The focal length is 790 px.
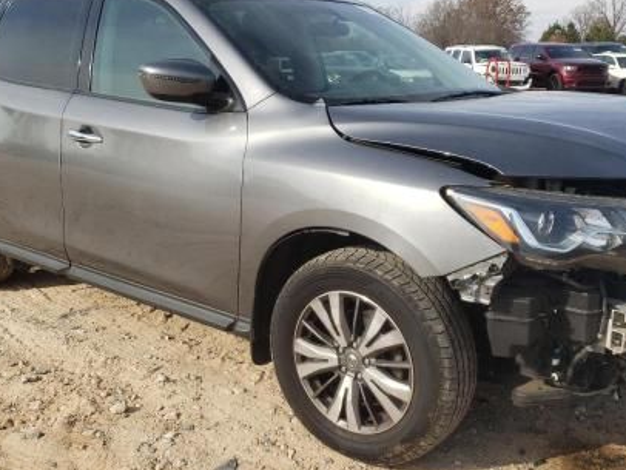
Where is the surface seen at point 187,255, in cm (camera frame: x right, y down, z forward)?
(-54, 9, 344)

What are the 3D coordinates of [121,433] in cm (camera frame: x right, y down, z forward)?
(-79, 82, 330)

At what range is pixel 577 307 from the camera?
8.35 feet

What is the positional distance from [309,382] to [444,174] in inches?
40.0

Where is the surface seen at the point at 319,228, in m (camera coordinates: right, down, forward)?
(0.03, -0.02, 2.97)

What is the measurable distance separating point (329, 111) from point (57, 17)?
1.87 meters

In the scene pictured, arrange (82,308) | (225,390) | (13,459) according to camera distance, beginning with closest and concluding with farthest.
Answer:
(13,459) < (225,390) < (82,308)

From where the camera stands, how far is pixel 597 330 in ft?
8.38

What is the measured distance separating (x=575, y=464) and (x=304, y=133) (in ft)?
5.44

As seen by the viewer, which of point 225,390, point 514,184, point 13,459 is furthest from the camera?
point 225,390

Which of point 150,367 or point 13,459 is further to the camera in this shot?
point 150,367

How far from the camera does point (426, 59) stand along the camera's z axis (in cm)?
412

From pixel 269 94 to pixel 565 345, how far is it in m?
1.49

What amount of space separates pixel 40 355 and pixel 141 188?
3.86 ft

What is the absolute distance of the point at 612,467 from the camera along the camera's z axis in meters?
3.03

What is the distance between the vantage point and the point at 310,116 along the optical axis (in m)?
3.07

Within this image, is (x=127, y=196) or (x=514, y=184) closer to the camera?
(x=514, y=184)

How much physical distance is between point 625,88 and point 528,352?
26.4 m

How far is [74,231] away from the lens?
396cm

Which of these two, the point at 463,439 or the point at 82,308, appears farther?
the point at 82,308

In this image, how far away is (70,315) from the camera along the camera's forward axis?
463cm

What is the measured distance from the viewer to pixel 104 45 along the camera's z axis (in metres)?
3.87

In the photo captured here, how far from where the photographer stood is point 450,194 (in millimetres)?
2626
